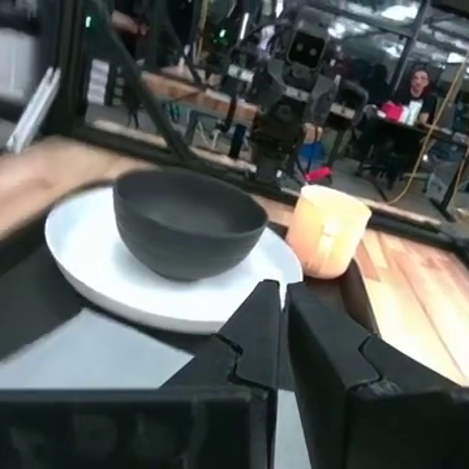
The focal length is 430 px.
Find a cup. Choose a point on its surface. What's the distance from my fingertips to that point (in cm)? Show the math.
Where the fingertips would meet: at (288, 306), depth: about 10.9 cm
Cup: at (328, 220), depth: about 48.1 cm
Forward = object depth - fingertip depth = 48.1 - 10.9 = 37.2 cm
Right of the fingertips: about 8.2 cm
Down from the fingertips: about -3.3 cm
Straight-line distance = sqrt(forward^2 + right^2 + down^2) = sqrt(37.2^2 + 8.2^2 + (-3.3)^2) = 38.2 cm
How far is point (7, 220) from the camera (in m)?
0.43
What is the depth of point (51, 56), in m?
0.66
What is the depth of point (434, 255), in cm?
71.4
